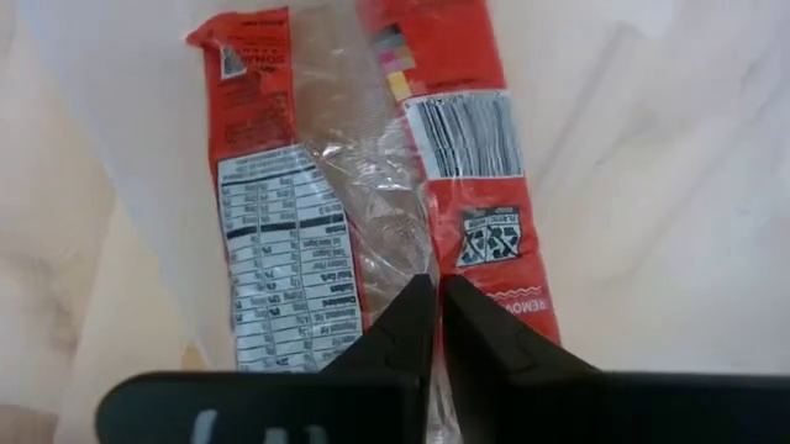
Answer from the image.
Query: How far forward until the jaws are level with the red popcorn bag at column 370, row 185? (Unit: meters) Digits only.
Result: 0.01
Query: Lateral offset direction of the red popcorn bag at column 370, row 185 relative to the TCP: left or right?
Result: left
